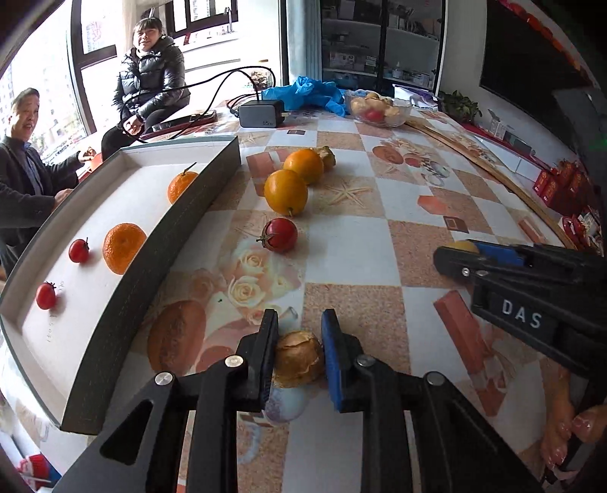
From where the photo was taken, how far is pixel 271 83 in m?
1.08

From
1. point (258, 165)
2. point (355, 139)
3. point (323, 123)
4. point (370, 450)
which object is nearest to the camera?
point (370, 450)

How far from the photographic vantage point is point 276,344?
0.10 meters

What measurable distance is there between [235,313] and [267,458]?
0.08 m

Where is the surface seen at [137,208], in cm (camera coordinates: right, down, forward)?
(-16.8, -5.3, 19.8)

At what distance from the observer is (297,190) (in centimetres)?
17.1

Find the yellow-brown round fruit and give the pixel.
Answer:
[461,246]

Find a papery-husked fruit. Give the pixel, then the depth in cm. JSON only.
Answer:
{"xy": [297, 359], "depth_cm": 9.6}

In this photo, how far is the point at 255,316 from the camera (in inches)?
5.15

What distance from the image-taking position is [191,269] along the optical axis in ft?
0.50

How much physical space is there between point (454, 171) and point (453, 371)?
265 millimetres

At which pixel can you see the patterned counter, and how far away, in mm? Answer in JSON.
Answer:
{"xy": [379, 243], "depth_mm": 166}

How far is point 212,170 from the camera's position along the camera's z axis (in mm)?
183

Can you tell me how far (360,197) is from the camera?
0.660ft

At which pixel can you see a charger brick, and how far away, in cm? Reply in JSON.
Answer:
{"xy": [261, 115], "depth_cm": 30.6}

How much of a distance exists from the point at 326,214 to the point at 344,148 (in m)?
0.14

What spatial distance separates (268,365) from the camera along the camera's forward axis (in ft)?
0.26

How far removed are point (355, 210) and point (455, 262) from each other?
9.5cm

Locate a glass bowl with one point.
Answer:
[379,110]

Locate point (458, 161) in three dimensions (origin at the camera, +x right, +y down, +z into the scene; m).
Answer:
(0.245, -0.148, 0.272)

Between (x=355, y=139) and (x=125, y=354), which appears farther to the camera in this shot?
(x=355, y=139)

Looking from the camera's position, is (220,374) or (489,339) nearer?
(220,374)

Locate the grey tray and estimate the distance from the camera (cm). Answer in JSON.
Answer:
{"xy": [159, 243], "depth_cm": 13.2}
